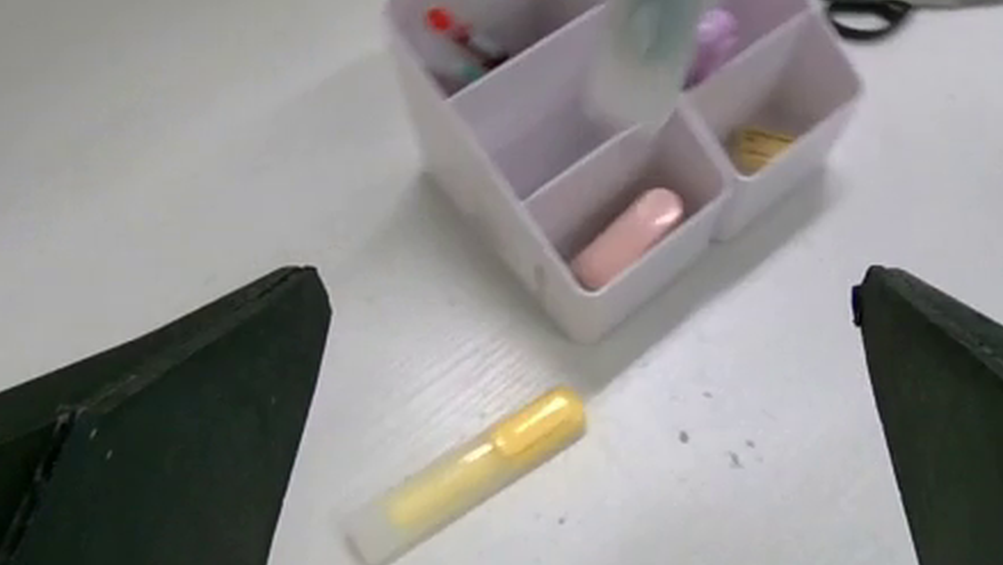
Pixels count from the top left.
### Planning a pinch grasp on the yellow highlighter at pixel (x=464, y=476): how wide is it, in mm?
27mm

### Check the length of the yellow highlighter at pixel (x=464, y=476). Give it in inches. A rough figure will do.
5in

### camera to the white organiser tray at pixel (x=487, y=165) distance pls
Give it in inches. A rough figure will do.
15in

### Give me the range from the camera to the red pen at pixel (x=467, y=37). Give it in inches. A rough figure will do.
16in

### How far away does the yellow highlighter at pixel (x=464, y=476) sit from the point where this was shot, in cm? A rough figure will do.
41cm

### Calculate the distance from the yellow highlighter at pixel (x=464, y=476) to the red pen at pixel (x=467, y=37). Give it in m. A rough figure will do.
0.20m

